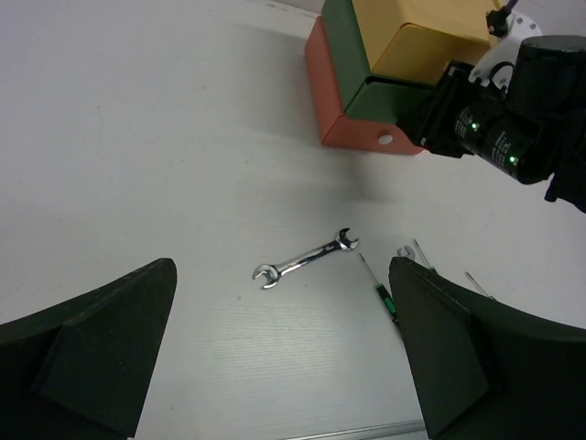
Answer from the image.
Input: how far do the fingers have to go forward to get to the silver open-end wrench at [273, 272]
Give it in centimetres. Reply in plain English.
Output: Counting only the direction the gripper points, the silver open-end wrench at [273, 272] is ahead of the jaw tips by 14.2 centimetres.
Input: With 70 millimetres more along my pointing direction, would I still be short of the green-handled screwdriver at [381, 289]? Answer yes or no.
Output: Yes
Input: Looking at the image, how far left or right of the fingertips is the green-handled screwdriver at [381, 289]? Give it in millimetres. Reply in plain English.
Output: The sideways correction needed to align the end effector with the green-handled screwdriver at [381, 289] is 118 millimetres right.
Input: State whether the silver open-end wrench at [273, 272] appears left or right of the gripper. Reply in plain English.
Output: With respect to the fingers, the silver open-end wrench at [273, 272] is located on the left.
